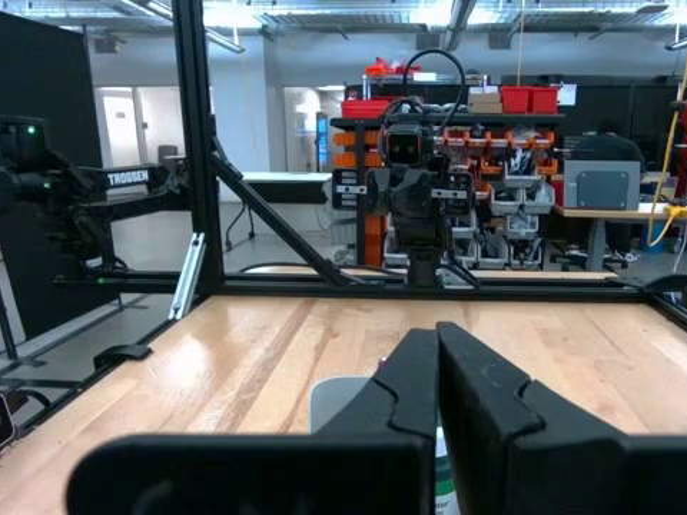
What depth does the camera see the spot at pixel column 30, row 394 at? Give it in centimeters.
~48.3 centimeters
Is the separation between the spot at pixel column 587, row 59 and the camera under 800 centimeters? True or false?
true
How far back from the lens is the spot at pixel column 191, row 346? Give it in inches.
~24.3 inches
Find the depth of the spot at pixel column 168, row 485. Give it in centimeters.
~3.9 centimeters
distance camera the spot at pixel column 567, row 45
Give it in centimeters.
~441.4 centimeters
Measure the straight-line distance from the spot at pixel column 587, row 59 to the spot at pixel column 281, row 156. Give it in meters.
~3.252 meters
